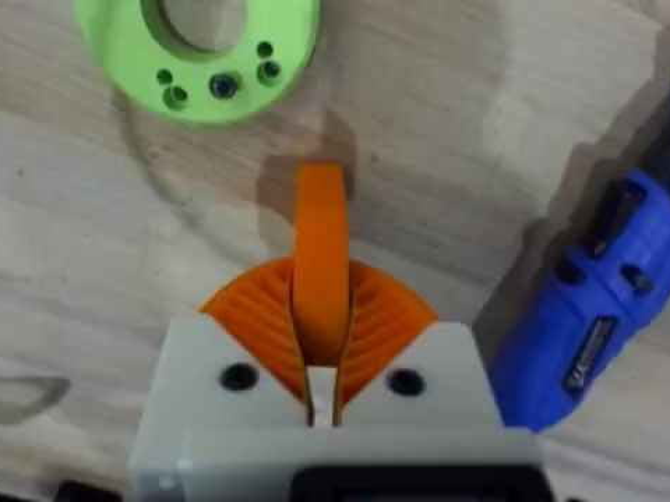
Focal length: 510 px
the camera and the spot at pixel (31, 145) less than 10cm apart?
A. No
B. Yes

A

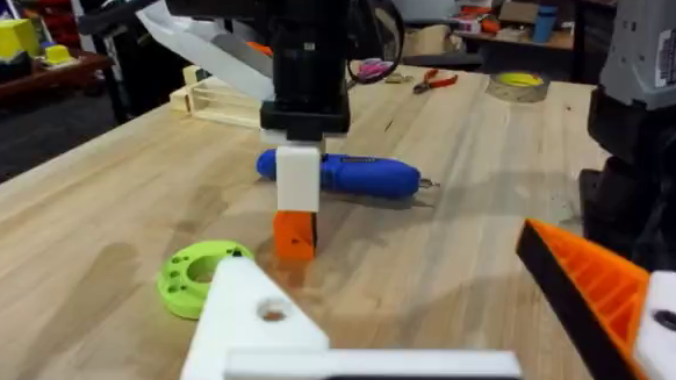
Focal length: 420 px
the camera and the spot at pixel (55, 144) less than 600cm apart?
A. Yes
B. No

A

